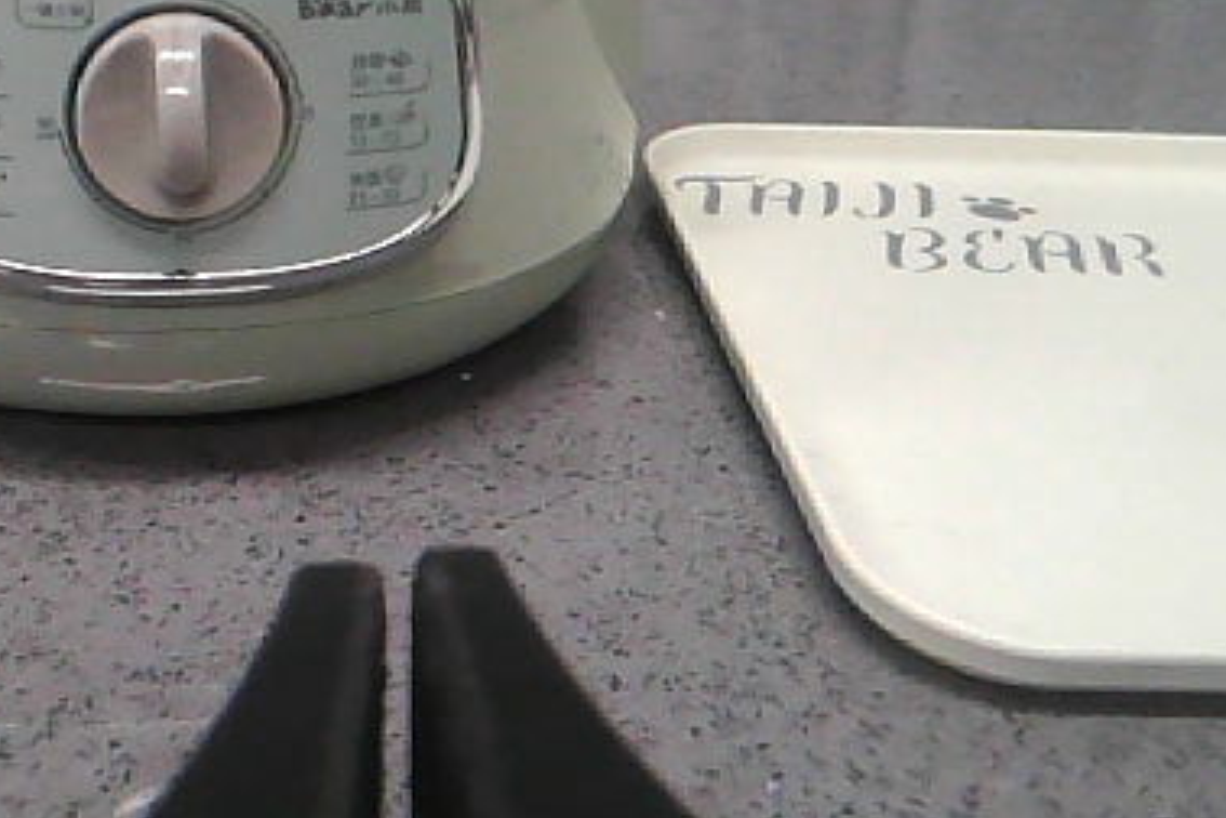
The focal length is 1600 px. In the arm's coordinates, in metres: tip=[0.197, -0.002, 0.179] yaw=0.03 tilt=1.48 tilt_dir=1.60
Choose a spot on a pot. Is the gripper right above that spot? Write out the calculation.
Pot: at (137, 50)
Where the gripper would land: below the image
Gap right in the image ~ -0.043 m
Gap up in the image ~ 0.182 m
Image right, in the arm's axes = (cos(yaw), sin(yaw)) = (cos(0.03), sin(0.03)) = (1.000, 0.030)
Image up, in the arm's axes = (-sin(yaw), cos(yaw)) = (-0.030, 1.000)
Move = gap right * image right + gap up * image up = -0.043 * (1.000, 0.030) + 0.182 * (-0.030, 1.000) = (-0.048, 0.181) m
Goal = tip + move = (0.197, -0.002) + (-0.048, 0.181) = (0.149, 0.179) m
Length of the move = sqrt((-0.048)**2 + 0.181**2) = 0.187 m
Lined up (within 0.02 m)? 0.187 >= 0.02, so no
